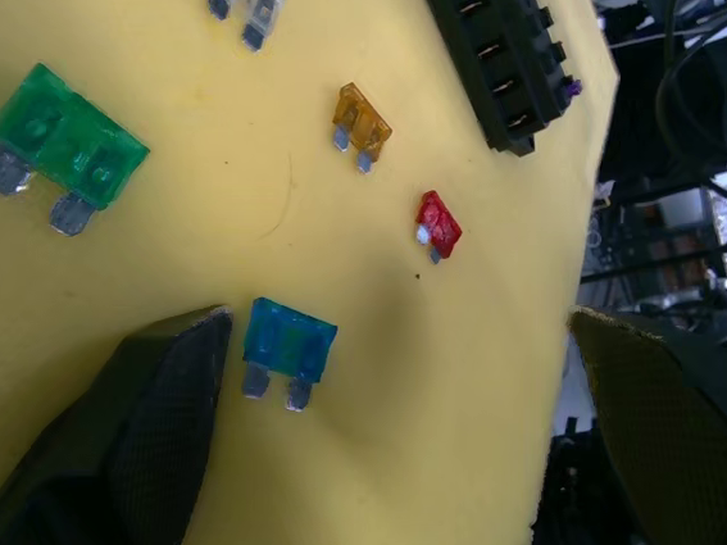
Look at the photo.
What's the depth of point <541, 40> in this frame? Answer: ~8.2 in
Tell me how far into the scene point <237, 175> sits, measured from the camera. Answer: ~4.3 in
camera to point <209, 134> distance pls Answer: ~4.1 in
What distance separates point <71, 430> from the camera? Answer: ~2.4 in
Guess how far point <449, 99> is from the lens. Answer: ~8.1 in
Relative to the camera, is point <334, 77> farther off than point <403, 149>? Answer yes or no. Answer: No
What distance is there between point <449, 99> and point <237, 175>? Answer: ~4.9 in
